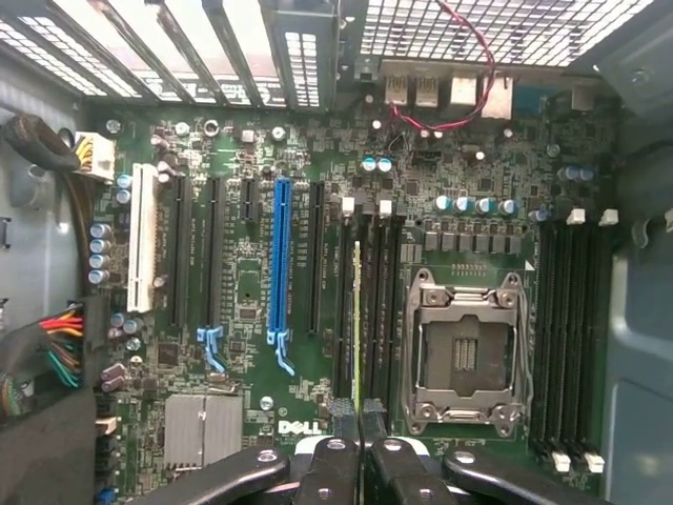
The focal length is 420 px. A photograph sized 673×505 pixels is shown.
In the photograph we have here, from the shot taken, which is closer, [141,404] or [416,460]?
[416,460]

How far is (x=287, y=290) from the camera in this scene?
0.25 meters

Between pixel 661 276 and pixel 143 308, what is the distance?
293 mm

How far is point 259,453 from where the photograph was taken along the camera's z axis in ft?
0.29

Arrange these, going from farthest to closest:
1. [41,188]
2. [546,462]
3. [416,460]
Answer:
[546,462] > [41,188] > [416,460]

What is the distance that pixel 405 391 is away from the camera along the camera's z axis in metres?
0.26

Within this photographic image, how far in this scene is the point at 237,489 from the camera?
0.250ft

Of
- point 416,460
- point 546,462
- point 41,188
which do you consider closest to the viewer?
point 416,460

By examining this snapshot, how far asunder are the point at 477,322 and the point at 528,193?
0.09 metres

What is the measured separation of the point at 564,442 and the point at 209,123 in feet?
0.96

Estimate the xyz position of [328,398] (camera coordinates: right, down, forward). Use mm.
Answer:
(-4, 87, 257)

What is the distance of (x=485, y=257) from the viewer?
258 mm

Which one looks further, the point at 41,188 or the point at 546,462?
the point at 546,462

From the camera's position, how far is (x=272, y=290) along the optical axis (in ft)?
0.81

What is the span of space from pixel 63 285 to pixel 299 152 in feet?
0.52

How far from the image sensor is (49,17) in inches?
6.17

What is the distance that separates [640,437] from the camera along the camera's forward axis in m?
0.23

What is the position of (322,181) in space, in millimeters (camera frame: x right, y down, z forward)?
(-8, -45, 248)

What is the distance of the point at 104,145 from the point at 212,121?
6.3cm

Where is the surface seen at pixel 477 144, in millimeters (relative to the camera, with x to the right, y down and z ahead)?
(89, -70, 257)

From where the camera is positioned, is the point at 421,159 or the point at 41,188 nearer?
the point at 41,188

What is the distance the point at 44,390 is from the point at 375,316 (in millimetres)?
185

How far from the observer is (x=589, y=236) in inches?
9.95
